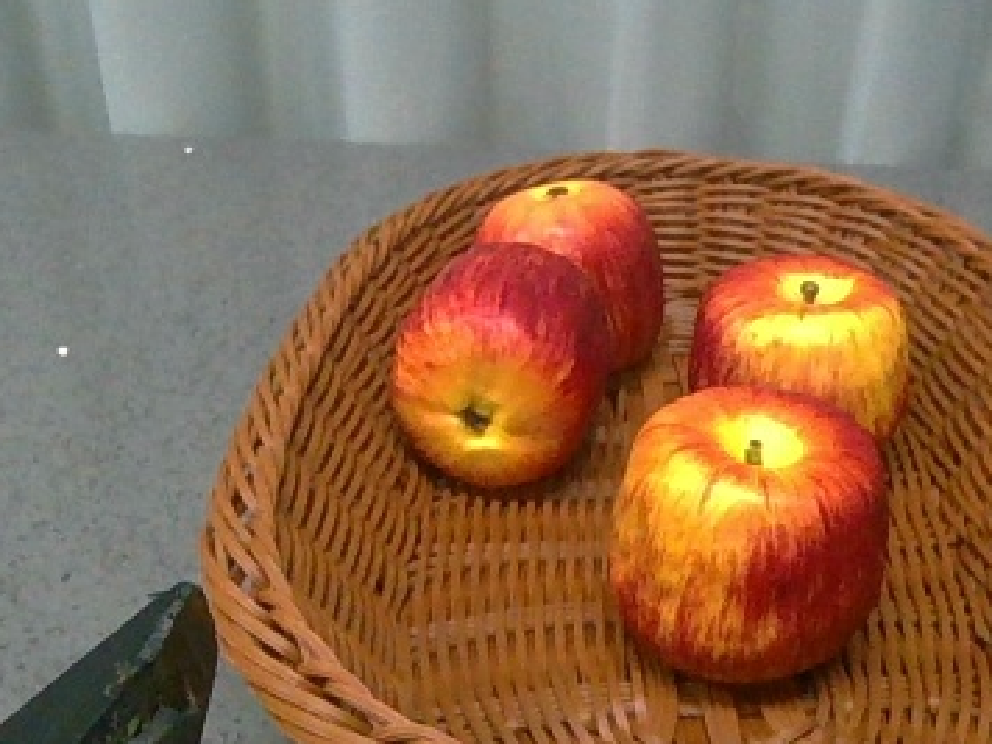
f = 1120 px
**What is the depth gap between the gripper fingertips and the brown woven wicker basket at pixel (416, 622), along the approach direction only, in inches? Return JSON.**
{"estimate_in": 6}

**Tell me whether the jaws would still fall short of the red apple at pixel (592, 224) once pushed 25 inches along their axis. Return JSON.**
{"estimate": false}

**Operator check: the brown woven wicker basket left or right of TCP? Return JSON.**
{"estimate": "left"}

